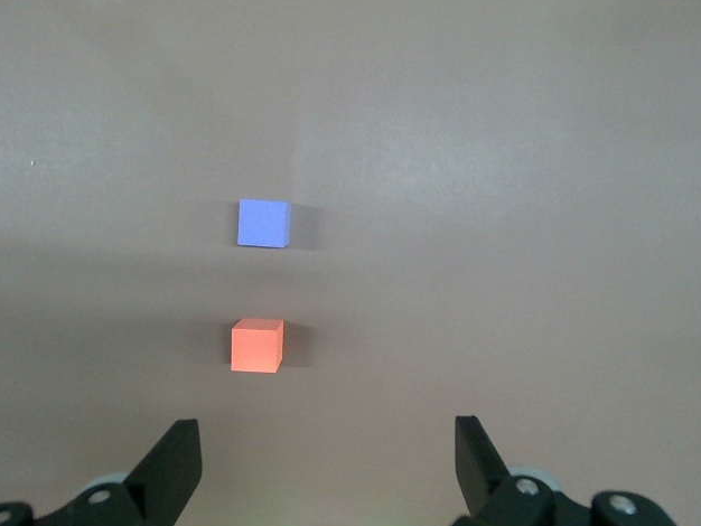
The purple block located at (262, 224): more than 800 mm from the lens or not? no
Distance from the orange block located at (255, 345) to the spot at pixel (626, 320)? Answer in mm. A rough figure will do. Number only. 554
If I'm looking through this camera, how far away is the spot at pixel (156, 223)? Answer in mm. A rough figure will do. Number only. 636
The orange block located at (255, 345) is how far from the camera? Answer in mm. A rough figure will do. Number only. 594
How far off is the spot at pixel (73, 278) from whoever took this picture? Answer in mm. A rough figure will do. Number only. 647
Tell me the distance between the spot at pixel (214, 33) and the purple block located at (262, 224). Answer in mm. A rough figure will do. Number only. 279
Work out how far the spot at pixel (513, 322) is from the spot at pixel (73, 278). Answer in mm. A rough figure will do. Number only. 664
